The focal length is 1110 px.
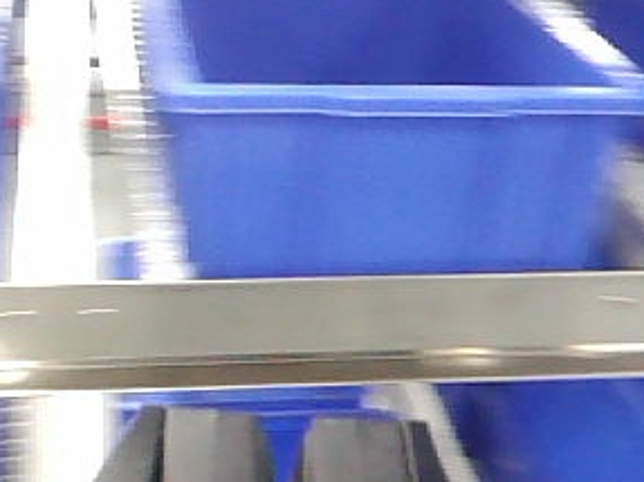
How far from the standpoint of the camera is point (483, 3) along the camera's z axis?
3.413 feet

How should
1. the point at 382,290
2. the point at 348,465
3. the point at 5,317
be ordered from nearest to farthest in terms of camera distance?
1. the point at 348,465
2. the point at 5,317
3. the point at 382,290

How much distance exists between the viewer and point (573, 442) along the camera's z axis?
119.6 cm

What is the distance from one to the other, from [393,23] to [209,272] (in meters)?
0.471

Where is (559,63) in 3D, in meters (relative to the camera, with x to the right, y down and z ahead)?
(0.185, -0.138, 0.881)

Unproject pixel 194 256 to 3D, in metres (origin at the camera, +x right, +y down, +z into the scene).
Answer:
(-0.091, 0.011, 0.784)

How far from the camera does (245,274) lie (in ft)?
2.604

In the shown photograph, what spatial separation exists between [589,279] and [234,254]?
26.1cm

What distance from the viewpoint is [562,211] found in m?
0.825

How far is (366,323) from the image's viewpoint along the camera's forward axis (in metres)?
0.810

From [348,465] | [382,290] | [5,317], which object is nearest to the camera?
[348,465]

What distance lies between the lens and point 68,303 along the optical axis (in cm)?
73.8

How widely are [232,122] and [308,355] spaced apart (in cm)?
19.1

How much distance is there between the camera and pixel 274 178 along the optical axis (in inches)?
29.78

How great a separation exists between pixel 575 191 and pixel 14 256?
0.406 metres

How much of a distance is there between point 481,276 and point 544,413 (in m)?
0.481

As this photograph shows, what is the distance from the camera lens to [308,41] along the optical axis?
115.9 centimetres

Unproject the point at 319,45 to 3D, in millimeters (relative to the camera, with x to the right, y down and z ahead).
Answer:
(-2, -205, 1164)

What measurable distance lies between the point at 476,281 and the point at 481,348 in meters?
0.056

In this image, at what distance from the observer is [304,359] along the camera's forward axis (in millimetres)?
811

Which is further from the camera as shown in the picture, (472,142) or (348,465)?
(472,142)
